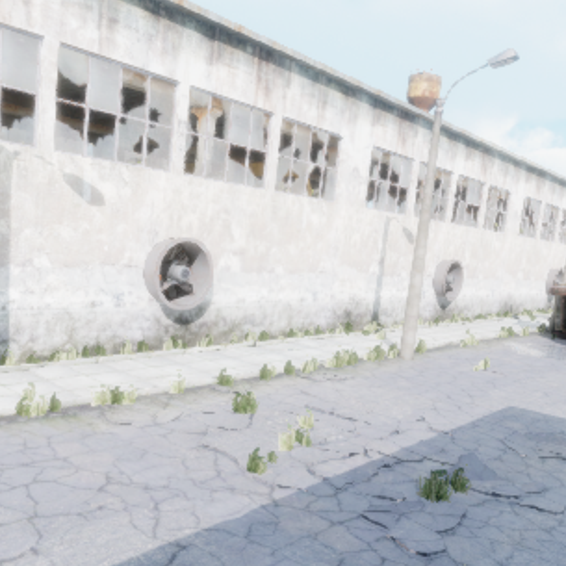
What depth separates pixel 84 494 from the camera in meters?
8.42

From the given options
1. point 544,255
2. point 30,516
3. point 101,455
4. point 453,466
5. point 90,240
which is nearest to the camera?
point 30,516

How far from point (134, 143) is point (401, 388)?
1078 inches

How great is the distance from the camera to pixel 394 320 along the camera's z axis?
28707 millimetres

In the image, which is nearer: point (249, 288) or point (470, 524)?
point (470, 524)

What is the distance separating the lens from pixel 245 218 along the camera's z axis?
20442 millimetres

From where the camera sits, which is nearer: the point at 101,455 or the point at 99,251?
the point at 101,455

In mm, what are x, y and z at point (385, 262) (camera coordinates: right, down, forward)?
(4730, -884, 27362)

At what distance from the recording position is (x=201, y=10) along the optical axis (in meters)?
17.5

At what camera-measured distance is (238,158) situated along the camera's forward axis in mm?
40492

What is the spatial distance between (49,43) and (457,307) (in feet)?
83.8

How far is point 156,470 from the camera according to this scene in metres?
9.48

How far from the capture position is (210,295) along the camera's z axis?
19.7m

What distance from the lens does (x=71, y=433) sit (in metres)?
10.7

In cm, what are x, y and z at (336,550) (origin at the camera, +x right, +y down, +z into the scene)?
(70, 349, 753)

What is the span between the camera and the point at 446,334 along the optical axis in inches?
1104

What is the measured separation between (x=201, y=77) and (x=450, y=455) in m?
13.1

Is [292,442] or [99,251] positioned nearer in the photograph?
[292,442]

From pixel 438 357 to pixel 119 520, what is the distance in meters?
16.4

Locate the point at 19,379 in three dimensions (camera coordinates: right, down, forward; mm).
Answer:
(-6088, 2265, 13796)

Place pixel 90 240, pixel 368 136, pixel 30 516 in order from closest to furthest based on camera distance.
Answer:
pixel 30 516, pixel 90 240, pixel 368 136

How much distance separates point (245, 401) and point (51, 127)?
8.45m

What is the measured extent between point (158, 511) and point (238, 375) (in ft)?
25.2
